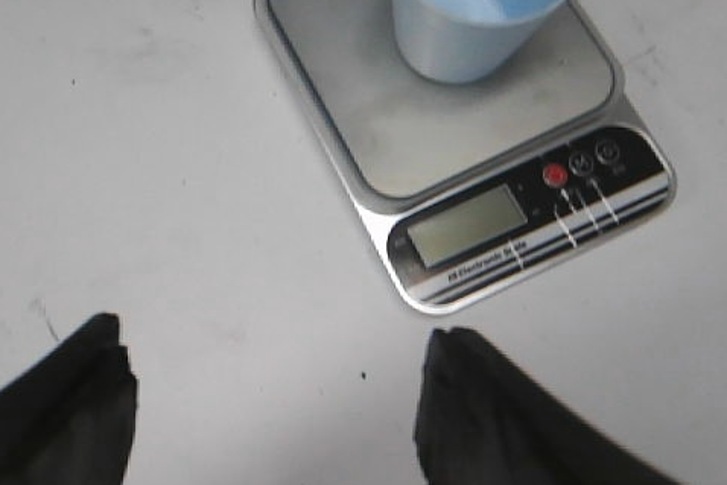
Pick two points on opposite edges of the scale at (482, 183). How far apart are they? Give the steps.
Real size ~ 14.4 cm
Edge pixels: (330, 159), (591, 25)
Apparent size = sqrt((591 - 330)**2 + (159 - 25)**2) = 293 px
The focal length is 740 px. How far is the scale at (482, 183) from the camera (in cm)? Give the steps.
Distance = focal length * real size / apparent size = 740 * 14.4 / 293 = 36.4 cm
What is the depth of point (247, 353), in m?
0.367
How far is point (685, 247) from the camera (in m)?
0.372
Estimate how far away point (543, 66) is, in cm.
36.4
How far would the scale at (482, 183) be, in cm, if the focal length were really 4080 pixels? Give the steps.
Distance = focal length * real size / apparent size = 4080 * 14.4 / 293 = 200.5 cm
